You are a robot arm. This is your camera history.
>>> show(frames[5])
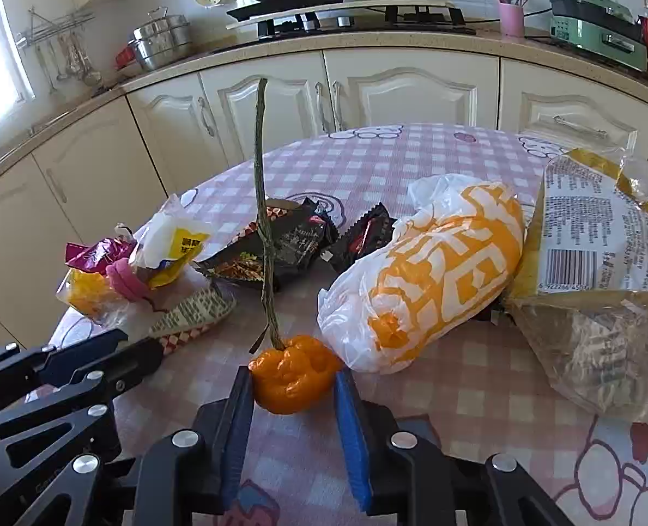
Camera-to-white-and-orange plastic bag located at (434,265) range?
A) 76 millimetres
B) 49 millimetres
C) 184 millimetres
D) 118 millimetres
D

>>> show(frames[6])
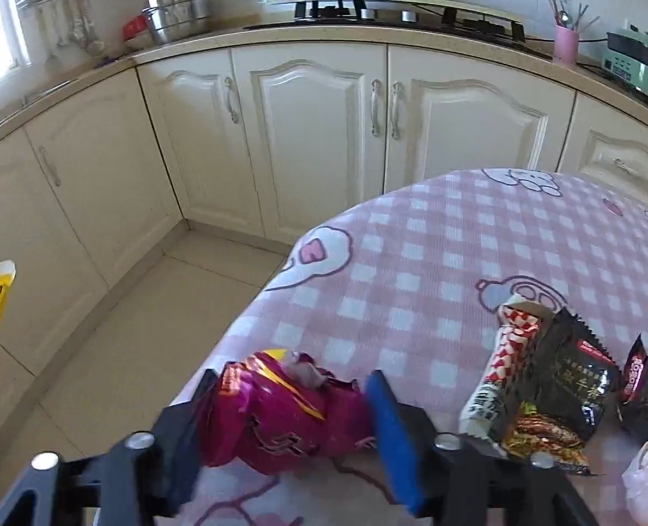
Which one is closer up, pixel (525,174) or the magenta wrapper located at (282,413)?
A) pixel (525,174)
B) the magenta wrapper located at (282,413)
B

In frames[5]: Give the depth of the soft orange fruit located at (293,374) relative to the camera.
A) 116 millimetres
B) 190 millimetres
A

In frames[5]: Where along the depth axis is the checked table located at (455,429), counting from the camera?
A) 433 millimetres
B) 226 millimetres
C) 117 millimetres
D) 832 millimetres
C

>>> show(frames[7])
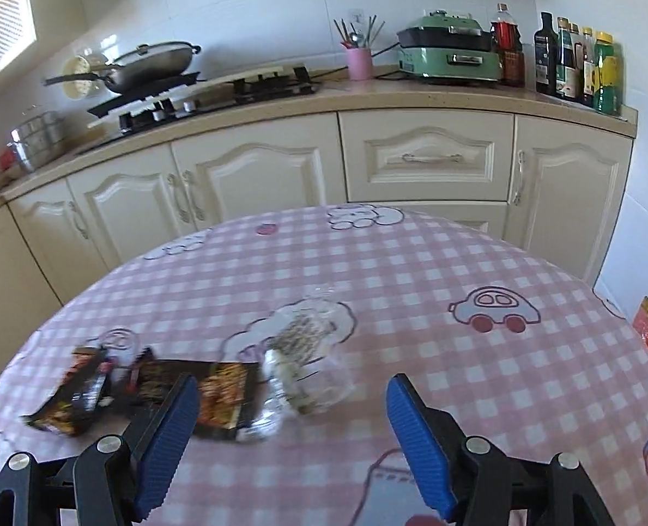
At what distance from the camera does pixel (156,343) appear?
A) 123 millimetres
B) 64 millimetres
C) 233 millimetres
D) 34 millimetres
C

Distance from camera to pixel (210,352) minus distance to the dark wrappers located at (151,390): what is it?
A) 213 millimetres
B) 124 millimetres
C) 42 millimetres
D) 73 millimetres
C

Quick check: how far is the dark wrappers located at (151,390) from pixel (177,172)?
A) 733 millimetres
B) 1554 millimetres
A

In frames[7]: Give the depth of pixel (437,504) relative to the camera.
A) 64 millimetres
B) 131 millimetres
A

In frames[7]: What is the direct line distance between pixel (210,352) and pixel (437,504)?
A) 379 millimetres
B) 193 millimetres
B

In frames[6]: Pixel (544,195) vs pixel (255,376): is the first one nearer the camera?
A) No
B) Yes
A

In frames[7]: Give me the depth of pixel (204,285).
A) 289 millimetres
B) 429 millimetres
A

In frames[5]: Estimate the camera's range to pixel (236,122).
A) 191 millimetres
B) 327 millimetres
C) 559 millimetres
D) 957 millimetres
D

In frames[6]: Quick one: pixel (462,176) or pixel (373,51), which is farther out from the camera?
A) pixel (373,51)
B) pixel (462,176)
A

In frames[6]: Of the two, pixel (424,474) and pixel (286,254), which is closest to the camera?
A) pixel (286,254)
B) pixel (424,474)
B

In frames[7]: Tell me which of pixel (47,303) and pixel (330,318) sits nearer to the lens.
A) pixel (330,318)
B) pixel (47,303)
A

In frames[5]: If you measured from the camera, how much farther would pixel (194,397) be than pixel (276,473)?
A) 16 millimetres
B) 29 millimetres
B

